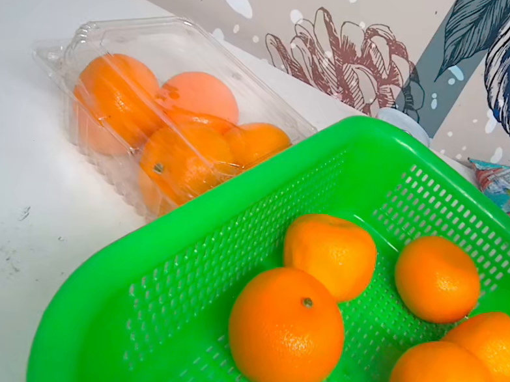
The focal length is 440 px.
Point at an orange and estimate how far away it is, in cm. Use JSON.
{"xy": [285, 332], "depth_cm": 26.4}
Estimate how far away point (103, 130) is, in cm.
32.3
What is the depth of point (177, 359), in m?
0.282
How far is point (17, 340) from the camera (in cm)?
25.2
